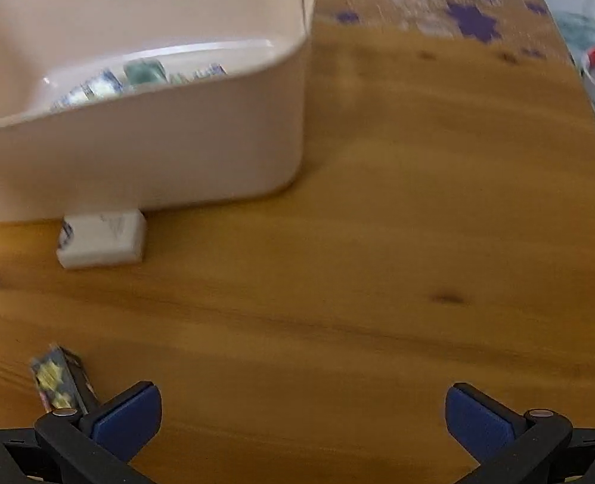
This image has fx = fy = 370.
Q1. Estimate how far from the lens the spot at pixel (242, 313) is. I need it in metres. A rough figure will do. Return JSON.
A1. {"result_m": 0.21}

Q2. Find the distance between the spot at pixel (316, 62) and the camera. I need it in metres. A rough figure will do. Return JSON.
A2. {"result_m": 0.29}

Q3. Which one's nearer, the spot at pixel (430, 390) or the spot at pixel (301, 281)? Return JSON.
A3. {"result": "spot at pixel (430, 390)"}

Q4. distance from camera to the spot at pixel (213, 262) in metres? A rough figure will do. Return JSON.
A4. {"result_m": 0.22}

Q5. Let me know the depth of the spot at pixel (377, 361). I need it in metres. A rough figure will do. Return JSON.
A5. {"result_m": 0.19}

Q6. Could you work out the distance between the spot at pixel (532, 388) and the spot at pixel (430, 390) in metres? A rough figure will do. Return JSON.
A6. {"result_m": 0.07}

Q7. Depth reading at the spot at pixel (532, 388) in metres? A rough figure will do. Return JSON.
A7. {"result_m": 0.17}

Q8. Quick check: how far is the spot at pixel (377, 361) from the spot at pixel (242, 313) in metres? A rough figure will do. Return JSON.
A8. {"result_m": 0.08}

